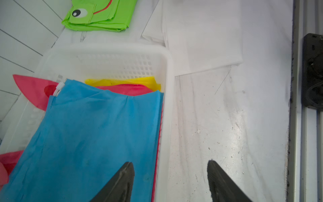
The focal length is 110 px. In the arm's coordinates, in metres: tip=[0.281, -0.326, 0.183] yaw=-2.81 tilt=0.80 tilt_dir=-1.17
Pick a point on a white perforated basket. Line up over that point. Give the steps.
White perforated basket: at (122, 64)
Going straight down, the gripper lands at: (171, 151)
Offset right in the image: about -0.101 m
Offset up in the image: about 0.167 m
Image right, in the arm's axes = (cos(yaw), sin(yaw)) = (cos(-2.81), sin(-2.81)) = (-0.946, -0.326)
Image up, in the arm's axes = (-sin(yaw), cos(yaw)) = (0.326, -0.946)
Move = offset right * image right + offset up * image up = -0.101 * (-0.946, -0.326) + 0.167 * (0.326, -0.946) = (0.150, -0.125) m
New position = tip + move = (0.281, -0.326) + (0.150, -0.125) = (0.431, -0.451) m
Length of the move = sqrt(0.150^2 + (-0.125)^2) = 0.195 m
Lined up to begin with (within 0.02 m)? 0.195 >= 0.02, so no
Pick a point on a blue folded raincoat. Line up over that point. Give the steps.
Blue folded raincoat: at (97, 133)
Going straight down, the gripper lands at: (171, 151)
Offset right in the image: about -0.127 m
Offset up in the image: about 0.031 m
Image right, in the arm's axes = (cos(yaw), sin(yaw)) = (cos(-2.81), sin(-2.81)) = (-0.946, -0.326)
Image up, in the arm's axes = (-sin(yaw), cos(yaw)) = (0.326, -0.946)
Move = offset right * image right + offset up * image up = -0.127 * (-0.946, -0.326) + 0.031 * (0.326, -0.946) = (0.130, 0.012) m
New position = tip + move = (0.281, -0.326) + (0.130, 0.012) = (0.411, -0.314) m
Length of the move = sqrt(0.130^2 + 0.012^2) = 0.131 m
Lined up to begin with (within 0.02 m)? 0.131 >= 0.02, so no
